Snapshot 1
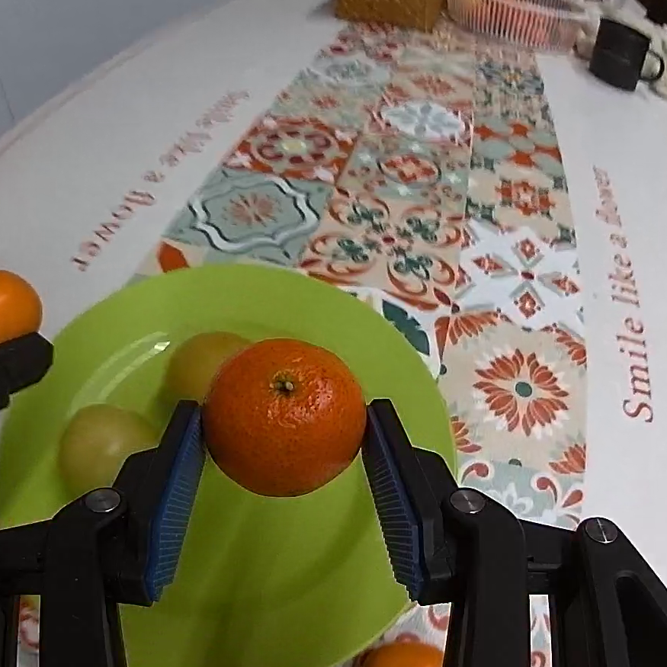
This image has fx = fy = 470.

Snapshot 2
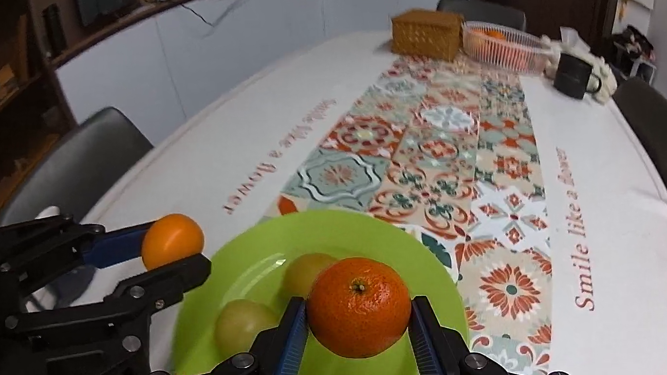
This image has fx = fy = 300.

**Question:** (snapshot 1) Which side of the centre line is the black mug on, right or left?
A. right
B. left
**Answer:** A.

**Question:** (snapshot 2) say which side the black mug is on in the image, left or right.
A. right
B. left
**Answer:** A.

